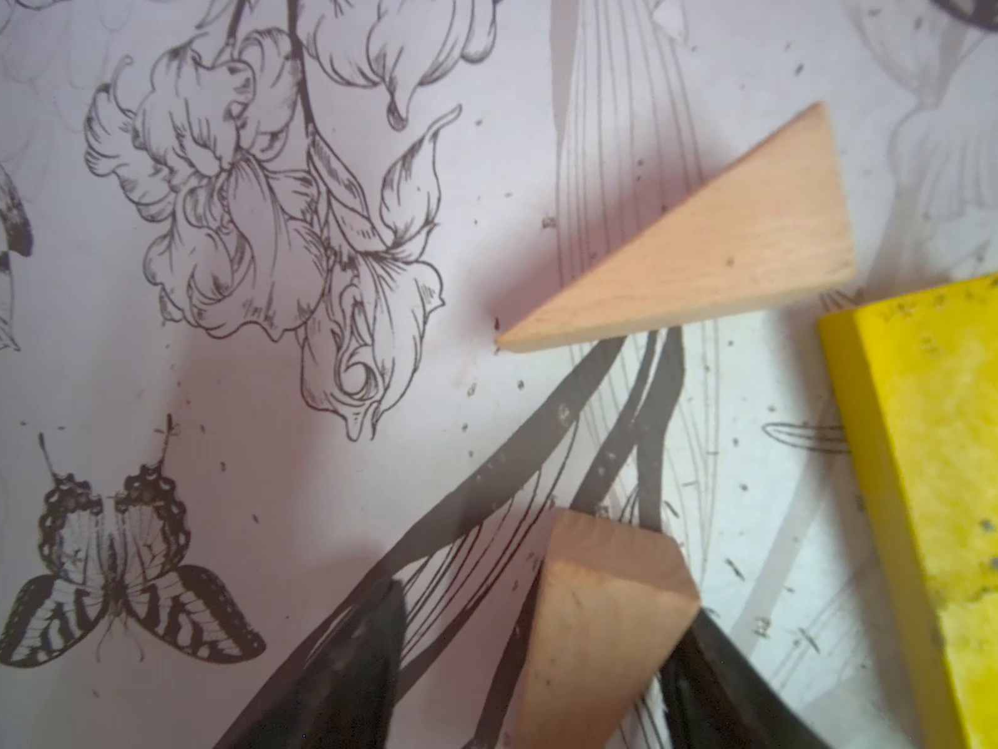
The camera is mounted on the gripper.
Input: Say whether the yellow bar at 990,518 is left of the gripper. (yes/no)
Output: no
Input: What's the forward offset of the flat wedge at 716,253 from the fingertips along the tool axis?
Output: 0.7cm
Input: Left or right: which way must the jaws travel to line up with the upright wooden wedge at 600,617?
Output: right
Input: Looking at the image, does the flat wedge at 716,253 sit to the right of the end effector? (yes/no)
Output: yes
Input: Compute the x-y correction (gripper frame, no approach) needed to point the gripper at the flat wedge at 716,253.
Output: right: 3.0cm, up: 7.3cm
